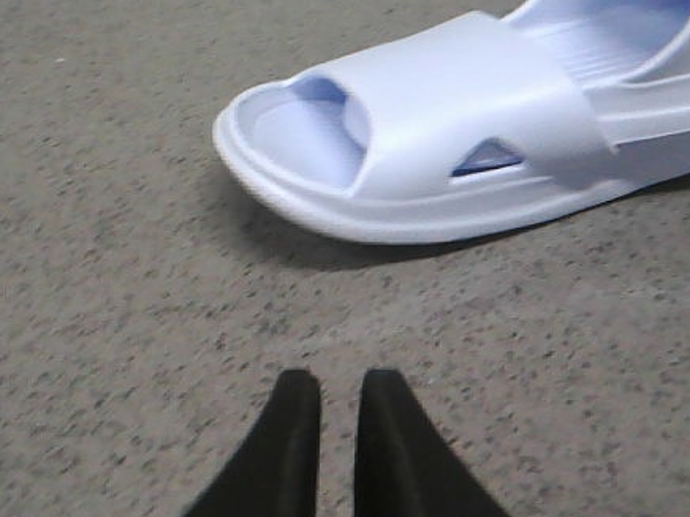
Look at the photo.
**Point x=390, y=46 closer than 500 mm to the lens? Answer yes or no.**
yes

**Tell me how far into the scene point x=575, y=160 sits, measured from the camera.**
I'd say 281 mm.

**Point x=345, y=106 — depth?**
Somewhere near 293 mm.

**Let me check the distance from point x=345, y=106 to point x=45, y=353.**
About 136 mm apart.

